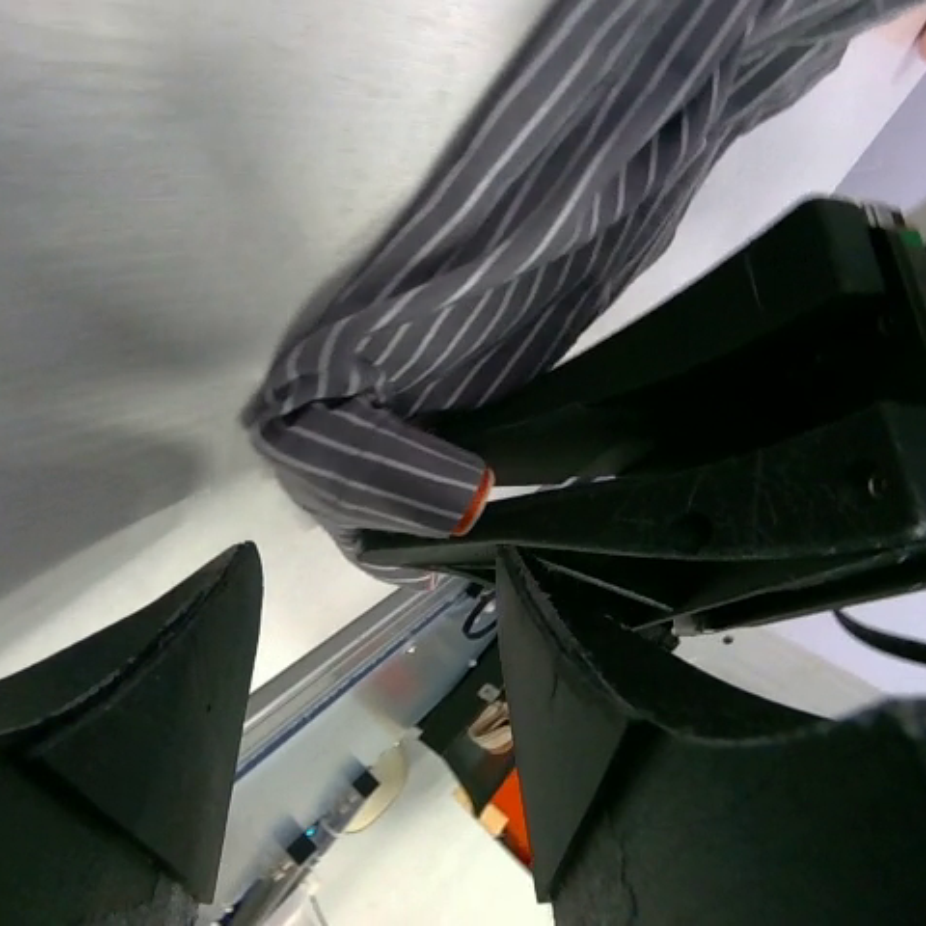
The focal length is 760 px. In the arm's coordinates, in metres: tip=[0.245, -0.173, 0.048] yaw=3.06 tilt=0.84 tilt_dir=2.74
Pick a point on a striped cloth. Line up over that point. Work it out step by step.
Striped cloth: at (562, 191)
Going straight down, the gripper lands at: (296, 480)
Error right in the picture: about 0.073 m
Error up in the picture: about 0.030 m
Picture right, in the arm's axes = (cos(yaw), sin(yaw)) = (cos(3.06), sin(3.06)) = (-0.997, 0.082)
Picture up, in the arm's axes = (-sin(yaw), cos(yaw)) = (-0.082, -0.997)
Move = error right * picture right + error up * picture up = 0.073 * (-0.997, 0.082) + 0.030 * (-0.082, -0.997) = (-0.075, -0.024) m
Goal = tip + move = (0.245, -0.173) + (-0.075, -0.024) = (0.170, -0.197) m
Length of the move = sqrt((-0.075)^2 + (-0.024)^2) = 0.079 m
Lined up already (within 0.02 m)? 0.079 >= 0.02, so no
